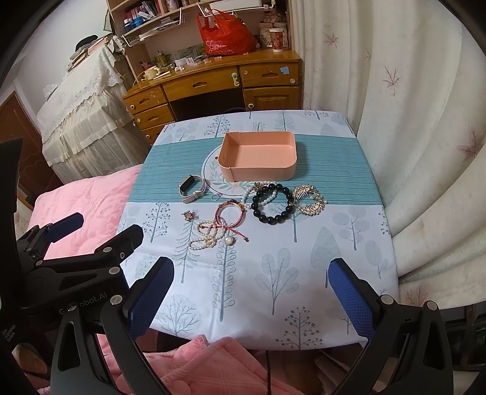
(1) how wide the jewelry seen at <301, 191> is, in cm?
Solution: 8 cm.
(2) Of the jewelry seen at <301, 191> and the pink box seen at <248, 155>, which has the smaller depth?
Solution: The jewelry.
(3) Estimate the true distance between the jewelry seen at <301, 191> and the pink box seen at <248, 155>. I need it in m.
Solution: 0.18 m.
